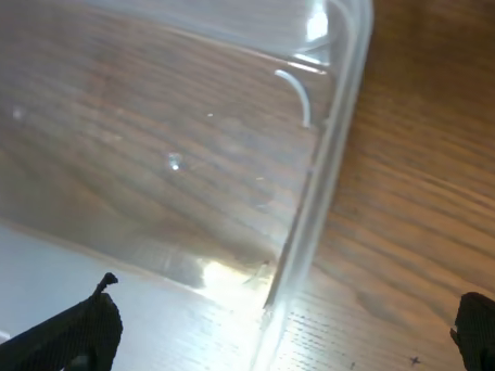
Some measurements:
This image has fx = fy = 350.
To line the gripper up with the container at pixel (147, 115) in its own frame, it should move 3.6 inches left and 0.9 inches up.
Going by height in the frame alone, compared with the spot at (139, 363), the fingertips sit higher.
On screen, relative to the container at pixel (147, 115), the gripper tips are lower.
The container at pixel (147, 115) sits 7.2 inches from the gripper's fingertips.
